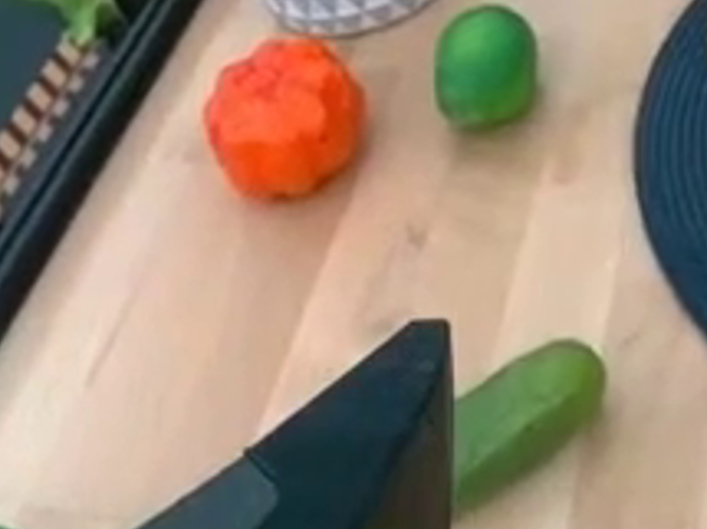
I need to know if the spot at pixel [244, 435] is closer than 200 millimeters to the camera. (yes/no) no
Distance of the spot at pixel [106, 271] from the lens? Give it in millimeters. About 555 millimeters from the camera.
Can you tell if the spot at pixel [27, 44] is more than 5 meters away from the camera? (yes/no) no
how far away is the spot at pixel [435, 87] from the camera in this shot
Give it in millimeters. That's 506 millimeters.
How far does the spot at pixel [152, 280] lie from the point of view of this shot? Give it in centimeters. Looks like 54.1 centimeters.
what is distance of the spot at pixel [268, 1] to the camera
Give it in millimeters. Its depth is about 617 millimeters.
